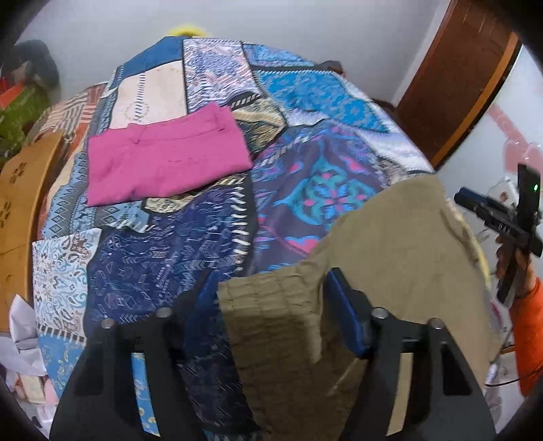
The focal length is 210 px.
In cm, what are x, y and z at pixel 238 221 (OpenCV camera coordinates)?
(-3.2, 0.2, 19.3)

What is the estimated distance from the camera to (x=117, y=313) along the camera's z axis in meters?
0.15

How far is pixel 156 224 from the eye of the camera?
23.6cm

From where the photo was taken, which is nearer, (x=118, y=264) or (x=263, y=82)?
(x=118, y=264)

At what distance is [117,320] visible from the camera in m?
0.14

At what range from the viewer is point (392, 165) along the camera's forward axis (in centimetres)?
27.7

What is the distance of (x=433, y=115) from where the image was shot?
141.2cm

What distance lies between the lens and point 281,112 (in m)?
0.30

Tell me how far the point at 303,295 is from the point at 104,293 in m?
0.20

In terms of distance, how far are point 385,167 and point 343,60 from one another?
1660 millimetres

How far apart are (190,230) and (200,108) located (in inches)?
10.37

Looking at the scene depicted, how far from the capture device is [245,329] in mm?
97

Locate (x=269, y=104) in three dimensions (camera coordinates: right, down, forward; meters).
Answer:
(-0.006, -0.198, 0.322)

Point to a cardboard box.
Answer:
[20, 190]

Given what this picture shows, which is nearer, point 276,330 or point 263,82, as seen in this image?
point 276,330

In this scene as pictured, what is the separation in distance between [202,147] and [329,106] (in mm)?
265

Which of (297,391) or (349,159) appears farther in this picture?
(349,159)

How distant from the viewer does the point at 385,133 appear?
0.37 metres
